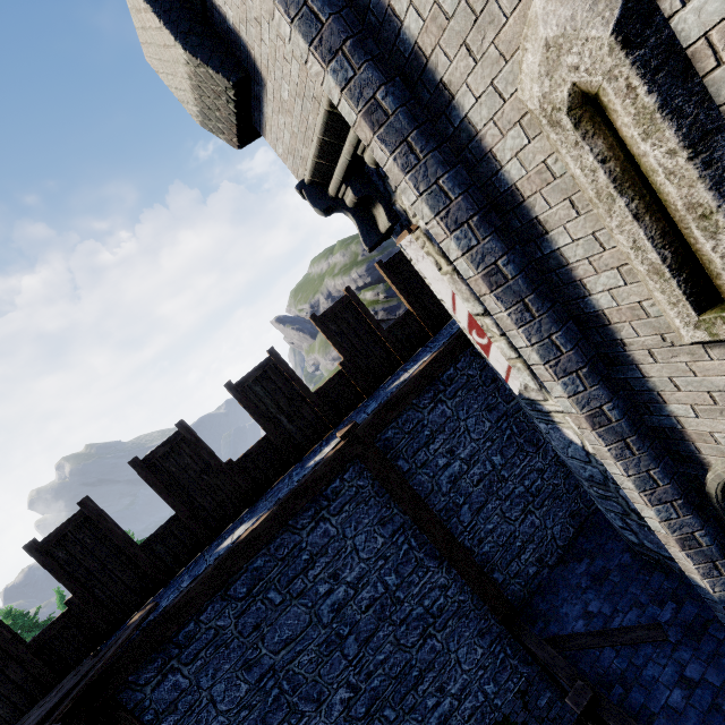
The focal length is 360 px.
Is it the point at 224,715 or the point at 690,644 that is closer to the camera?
the point at 690,644

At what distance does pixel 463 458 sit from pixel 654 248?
508 cm

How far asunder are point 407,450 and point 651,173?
526cm

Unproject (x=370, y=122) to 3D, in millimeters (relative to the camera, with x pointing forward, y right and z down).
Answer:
(3504, 82, -2316)

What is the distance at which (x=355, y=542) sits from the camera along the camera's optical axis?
6.31 m

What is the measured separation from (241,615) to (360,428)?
3.46 metres

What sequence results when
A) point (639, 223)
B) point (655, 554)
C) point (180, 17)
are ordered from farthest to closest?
1. point (655, 554)
2. point (180, 17)
3. point (639, 223)

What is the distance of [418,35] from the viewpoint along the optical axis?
3.12m

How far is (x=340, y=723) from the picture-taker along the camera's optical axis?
605 centimetres

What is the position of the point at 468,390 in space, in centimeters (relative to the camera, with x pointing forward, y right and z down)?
(713, 208, 55)

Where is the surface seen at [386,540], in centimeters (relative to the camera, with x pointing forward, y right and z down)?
(648, 44, 319)

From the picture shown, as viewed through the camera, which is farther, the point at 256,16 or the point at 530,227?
the point at 256,16

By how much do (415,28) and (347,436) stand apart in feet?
17.4

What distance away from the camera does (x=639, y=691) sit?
5078 mm

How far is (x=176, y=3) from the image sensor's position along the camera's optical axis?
174 inches

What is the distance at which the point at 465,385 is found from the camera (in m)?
7.12

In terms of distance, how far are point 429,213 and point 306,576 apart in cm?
583

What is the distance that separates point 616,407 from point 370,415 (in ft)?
12.0

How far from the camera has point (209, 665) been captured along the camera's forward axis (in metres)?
5.56

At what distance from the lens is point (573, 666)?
582 cm

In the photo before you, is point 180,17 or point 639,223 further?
point 180,17

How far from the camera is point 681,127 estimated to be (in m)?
2.17

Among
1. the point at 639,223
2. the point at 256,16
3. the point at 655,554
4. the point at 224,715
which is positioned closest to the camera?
the point at 639,223
